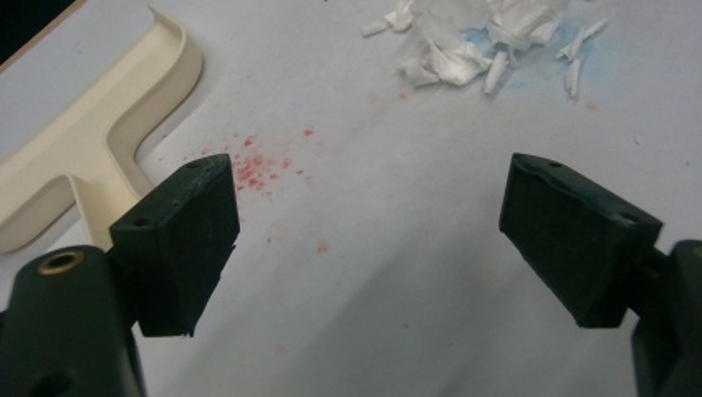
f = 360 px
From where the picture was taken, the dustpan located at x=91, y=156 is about 22 cm away.
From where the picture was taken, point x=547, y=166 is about 9 cm away.
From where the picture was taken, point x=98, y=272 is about 6 cm away.
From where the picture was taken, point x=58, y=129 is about 24 cm away.
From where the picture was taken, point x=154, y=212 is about 7 cm away.
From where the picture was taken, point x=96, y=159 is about 21 cm away.
